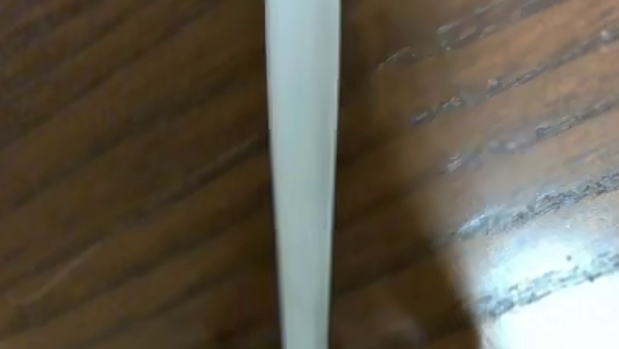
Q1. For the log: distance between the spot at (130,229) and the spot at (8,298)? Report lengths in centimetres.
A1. 2.9 cm

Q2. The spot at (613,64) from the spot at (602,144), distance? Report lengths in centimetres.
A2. 1.3 cm

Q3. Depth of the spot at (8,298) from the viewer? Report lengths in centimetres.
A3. 9.9 cm

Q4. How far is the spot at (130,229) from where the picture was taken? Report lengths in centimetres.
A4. 9.4 cm

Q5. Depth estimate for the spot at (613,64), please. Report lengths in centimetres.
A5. 8.0 cm

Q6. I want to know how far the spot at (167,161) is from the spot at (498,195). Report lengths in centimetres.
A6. 5.8 cm

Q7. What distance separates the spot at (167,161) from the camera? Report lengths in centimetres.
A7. 9.0 cm

